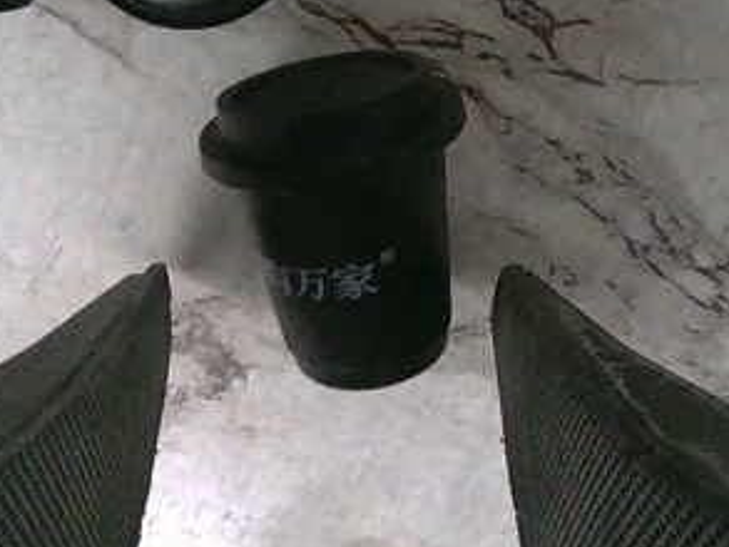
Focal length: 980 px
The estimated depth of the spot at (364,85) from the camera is 13 cm.
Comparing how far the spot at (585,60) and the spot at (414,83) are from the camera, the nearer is the spot at (414,83).
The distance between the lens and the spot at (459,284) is 16 cm.
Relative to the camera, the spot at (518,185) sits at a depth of 16 cm.
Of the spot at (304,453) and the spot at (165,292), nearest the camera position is the spot at (165,292).
